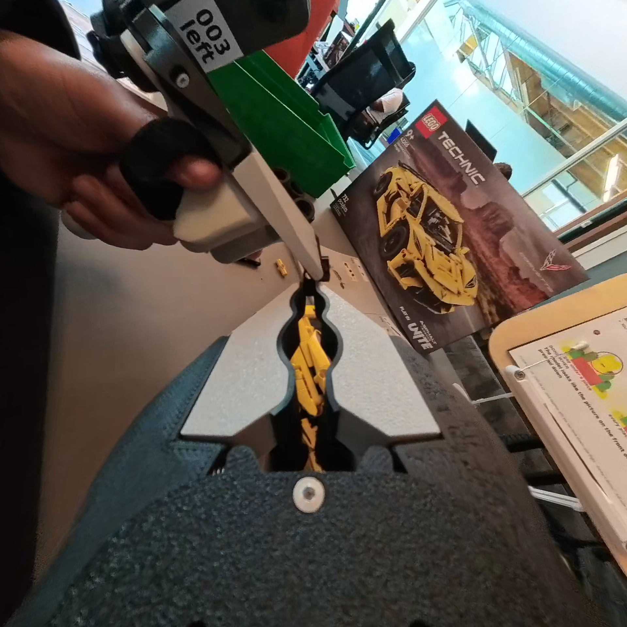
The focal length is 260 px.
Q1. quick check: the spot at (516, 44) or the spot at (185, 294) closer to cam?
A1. The spot at (185, 294) is closest.

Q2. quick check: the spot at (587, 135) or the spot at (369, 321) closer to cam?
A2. The spot at (369, 321) is closest.

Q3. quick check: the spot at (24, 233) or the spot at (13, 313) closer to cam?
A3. The spot at (13, 313) is closest.

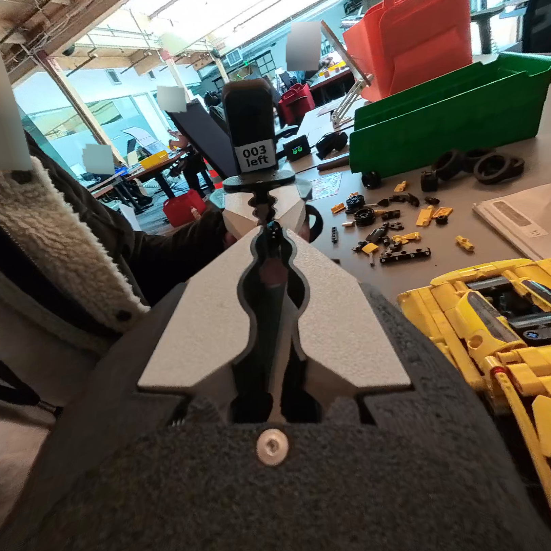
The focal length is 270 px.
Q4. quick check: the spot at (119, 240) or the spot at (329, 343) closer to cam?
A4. The spot at (329, 343) is closest.

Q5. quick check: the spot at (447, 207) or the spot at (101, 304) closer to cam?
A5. The spot at (101, 304) is closest.

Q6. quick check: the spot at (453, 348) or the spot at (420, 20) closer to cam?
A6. The spot at (453, 348) is closest.

